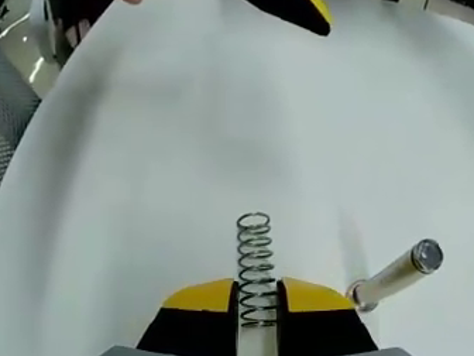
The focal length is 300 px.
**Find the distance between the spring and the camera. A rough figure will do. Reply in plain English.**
It's 14 cm away.

